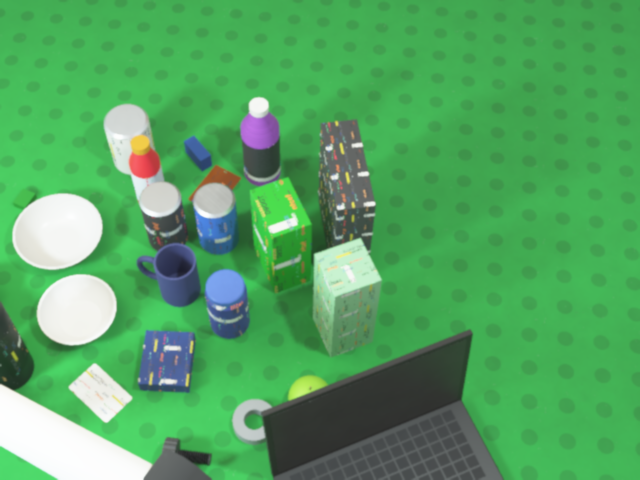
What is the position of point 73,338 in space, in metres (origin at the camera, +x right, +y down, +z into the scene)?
(-0.386, 0.154, 1.528)

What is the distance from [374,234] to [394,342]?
7.94 inches

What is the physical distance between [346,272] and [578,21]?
0.854m

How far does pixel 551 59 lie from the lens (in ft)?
6.087

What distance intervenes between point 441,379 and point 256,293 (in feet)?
1.153

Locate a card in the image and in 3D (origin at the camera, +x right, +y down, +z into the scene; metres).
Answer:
(100, 393), at (-0.335, 0.234, 1.489)

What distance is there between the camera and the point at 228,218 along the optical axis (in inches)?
60.44

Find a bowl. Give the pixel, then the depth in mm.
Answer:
(57, 231), 1633 mm

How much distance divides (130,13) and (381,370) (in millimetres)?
965

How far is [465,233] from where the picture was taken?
5.414 feet

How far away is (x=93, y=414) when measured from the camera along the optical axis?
1472 millimetres

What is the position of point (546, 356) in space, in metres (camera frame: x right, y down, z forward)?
(0.356, 0.183, 1.535)

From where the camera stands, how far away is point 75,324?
1545mm

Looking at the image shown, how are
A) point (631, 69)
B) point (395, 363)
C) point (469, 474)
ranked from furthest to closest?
point (631, 69), point (469, 474), point (395, 363)

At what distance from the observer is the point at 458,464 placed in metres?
1.428

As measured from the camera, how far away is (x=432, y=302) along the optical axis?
5.187ft

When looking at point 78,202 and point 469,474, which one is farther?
point 78,202

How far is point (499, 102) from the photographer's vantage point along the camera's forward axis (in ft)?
5.902

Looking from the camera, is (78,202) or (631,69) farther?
(631,69)
